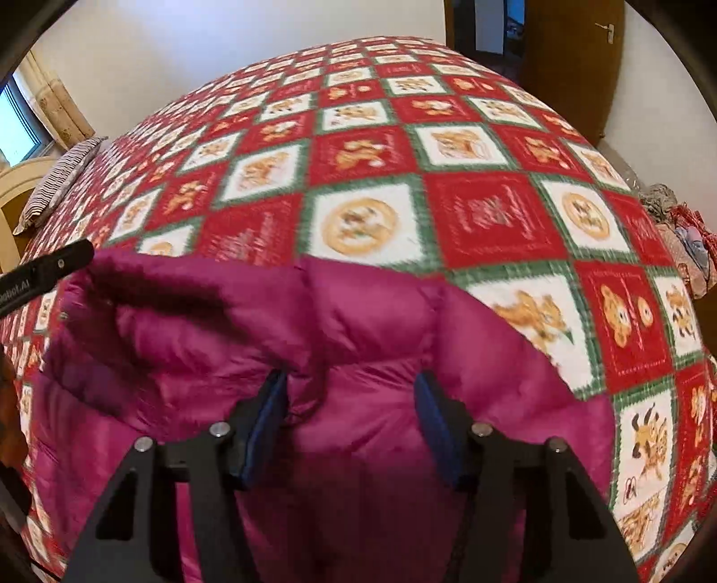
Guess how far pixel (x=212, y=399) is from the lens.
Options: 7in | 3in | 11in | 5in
5in
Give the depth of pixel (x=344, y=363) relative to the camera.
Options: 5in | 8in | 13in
5in
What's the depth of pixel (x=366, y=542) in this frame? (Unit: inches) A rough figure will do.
3in
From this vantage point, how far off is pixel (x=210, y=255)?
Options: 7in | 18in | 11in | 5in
7in
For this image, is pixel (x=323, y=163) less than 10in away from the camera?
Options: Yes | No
Yes
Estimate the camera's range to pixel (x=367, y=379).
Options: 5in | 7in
5in
